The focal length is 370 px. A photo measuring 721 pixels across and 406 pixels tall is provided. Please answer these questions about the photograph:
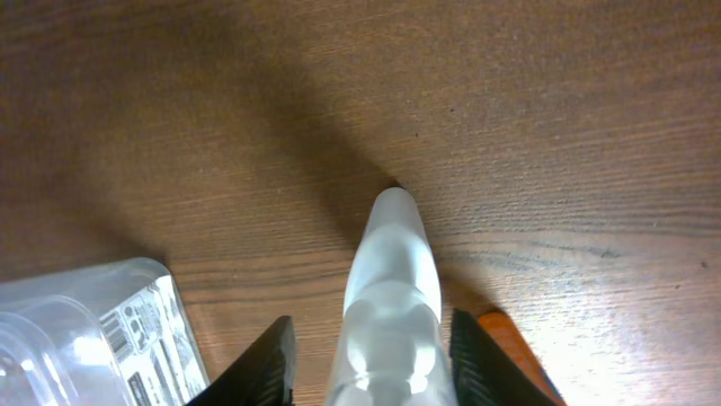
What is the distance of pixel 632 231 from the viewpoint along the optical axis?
0.662 feet

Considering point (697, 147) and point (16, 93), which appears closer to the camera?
point (697, 147)

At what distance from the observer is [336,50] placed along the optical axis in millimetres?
196

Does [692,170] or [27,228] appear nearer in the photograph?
[692,170]

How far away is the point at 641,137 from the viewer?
19.2 centimetres

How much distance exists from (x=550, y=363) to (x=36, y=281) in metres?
0.33

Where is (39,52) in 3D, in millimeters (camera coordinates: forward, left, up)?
(208, 182, 86)

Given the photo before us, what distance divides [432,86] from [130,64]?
17.0cm

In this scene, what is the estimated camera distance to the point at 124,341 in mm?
171

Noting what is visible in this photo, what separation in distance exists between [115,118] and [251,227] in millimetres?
101

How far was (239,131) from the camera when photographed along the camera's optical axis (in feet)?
0.68

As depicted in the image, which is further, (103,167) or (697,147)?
(103,167)

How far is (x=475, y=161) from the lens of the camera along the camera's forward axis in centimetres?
20.1

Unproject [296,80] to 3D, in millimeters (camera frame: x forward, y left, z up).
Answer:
(200, 33, 66)

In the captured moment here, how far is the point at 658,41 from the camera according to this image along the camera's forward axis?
0.602 ft

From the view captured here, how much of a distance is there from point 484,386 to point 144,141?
0.22 metres

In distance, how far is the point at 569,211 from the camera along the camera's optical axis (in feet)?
0.66
